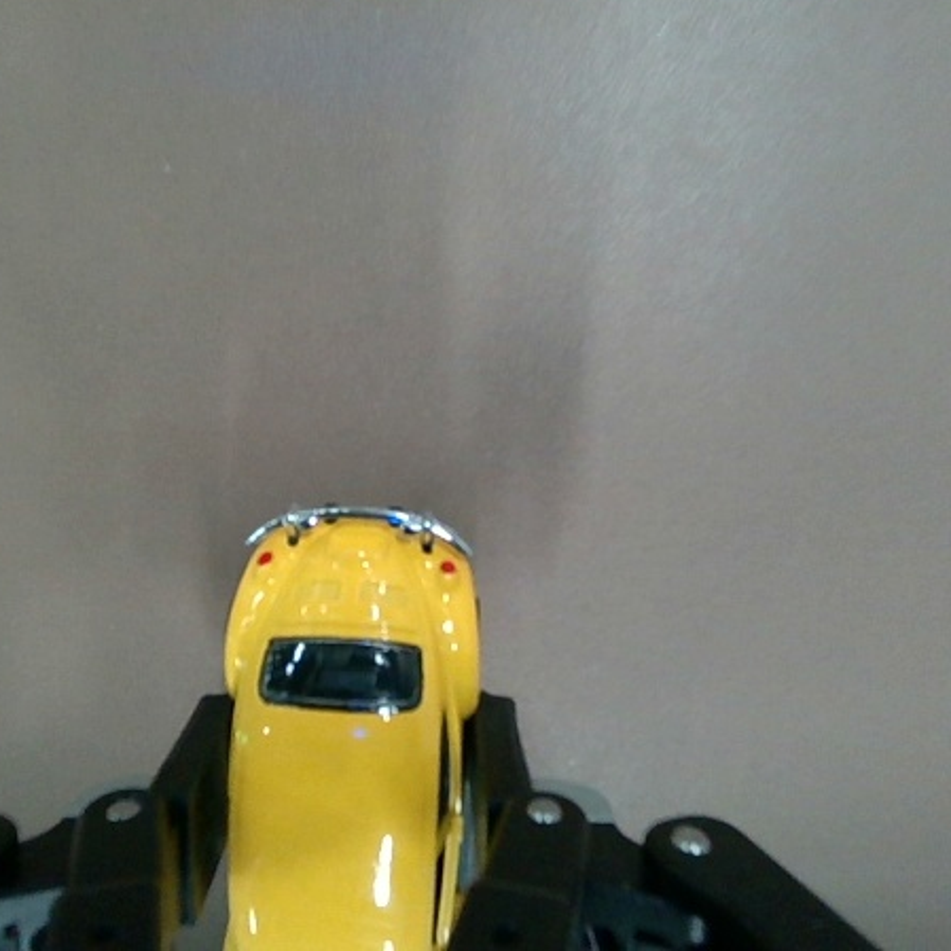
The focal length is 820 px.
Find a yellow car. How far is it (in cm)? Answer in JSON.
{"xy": [354, 617], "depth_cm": 13.5}
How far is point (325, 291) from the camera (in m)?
0.17
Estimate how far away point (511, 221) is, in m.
0.17
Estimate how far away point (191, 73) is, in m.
0.17
